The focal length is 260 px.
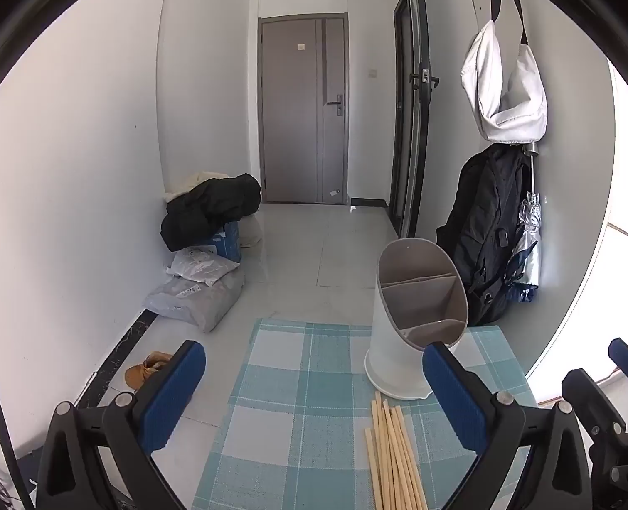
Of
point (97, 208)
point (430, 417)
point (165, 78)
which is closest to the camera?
point (430, 417)

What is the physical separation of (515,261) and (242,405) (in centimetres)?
54.2

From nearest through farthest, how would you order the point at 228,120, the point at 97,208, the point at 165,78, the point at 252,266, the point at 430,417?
the point at 430,417 < the point at 97,208 < the point at 165,78 < the point at 252,266 < the point at 228,120

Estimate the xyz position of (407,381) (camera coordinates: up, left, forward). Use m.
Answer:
(-0.146, -0.110, 0.260)

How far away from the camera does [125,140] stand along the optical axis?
749 mm

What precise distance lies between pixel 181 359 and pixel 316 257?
146.5 cm

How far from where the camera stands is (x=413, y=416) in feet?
0.839

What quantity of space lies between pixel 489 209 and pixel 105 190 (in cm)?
116.2

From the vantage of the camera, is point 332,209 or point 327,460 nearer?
point 327,460

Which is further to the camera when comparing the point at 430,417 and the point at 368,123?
the point at 368,123

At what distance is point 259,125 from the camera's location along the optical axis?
223.5cm

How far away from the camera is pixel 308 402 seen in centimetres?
28.3

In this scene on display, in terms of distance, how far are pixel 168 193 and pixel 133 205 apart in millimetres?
229

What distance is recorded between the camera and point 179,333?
0.936 meters

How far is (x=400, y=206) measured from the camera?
2.116 meters

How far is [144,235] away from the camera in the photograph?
0.953 m

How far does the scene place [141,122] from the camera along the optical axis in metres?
0.812

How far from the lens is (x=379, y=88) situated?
1962 mm

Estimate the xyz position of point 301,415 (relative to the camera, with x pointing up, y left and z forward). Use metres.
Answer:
(-0.194, 0.015, 0.266)

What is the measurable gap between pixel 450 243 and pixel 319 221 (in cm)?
153.2

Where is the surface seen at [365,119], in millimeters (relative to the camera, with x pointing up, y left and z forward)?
(1279, -475, 2133)

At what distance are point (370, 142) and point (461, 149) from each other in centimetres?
160.8

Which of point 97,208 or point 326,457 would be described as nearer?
point 326,457
